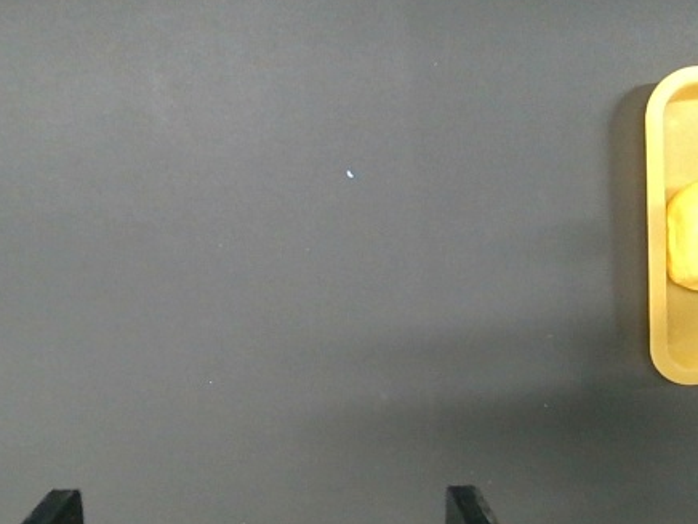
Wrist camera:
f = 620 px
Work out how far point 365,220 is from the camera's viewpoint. Estimated at 0.546 m.
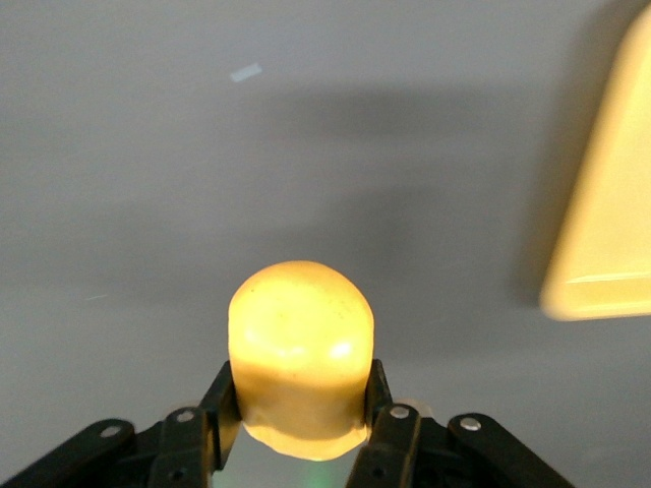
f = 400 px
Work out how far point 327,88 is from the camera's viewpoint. Estimated at 0.264 m.
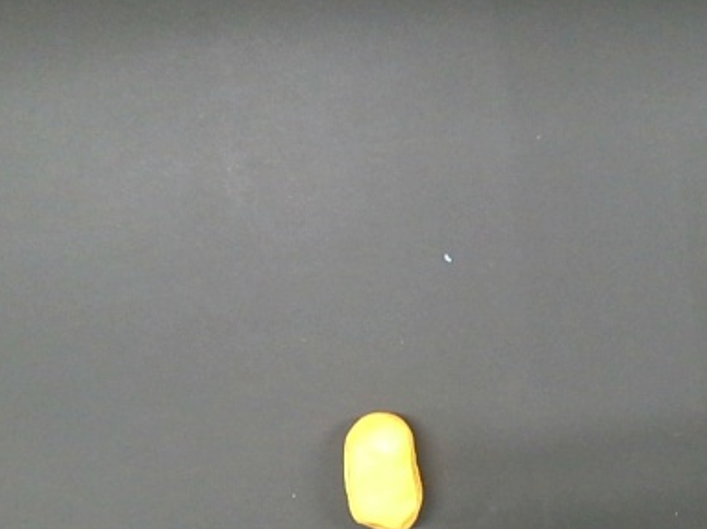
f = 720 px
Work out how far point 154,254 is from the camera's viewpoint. Estimated at 0.574 m.
